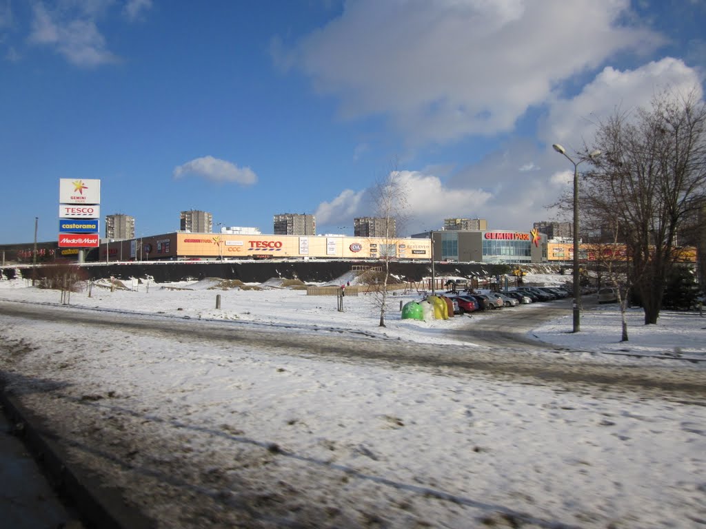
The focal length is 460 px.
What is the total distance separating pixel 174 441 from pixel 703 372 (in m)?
10.8

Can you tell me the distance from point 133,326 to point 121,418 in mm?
12726

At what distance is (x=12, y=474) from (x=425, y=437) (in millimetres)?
4424

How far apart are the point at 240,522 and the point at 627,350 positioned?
47.8 ft

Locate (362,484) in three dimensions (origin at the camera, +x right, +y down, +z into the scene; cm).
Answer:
(9, 193, 408)

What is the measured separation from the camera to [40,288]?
156 ft

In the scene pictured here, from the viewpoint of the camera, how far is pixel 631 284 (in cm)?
1805

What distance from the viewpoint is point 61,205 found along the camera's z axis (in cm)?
5353

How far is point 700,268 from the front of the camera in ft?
125

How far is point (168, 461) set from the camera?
15.6ft

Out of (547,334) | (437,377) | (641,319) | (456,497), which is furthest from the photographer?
(641,319)

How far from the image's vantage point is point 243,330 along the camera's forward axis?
1725cm

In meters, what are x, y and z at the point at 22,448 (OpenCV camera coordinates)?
(-4.05, 2.26, 5.69)

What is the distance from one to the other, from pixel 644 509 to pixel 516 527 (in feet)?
3.62

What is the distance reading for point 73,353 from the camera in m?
11.1

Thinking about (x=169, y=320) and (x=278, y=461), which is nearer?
(x=278, y=461)

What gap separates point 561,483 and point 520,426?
1478mm

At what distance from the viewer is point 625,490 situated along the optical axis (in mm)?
3910

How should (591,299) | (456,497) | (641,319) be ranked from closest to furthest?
1. (456,497)
2. (641,319)
3. (591,299)

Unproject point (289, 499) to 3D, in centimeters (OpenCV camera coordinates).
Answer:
(-53, 195, 387)

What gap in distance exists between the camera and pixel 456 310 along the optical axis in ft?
108

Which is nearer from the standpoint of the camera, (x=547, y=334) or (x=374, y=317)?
(x=547, y=334)

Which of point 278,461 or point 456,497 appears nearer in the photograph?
point 456,497
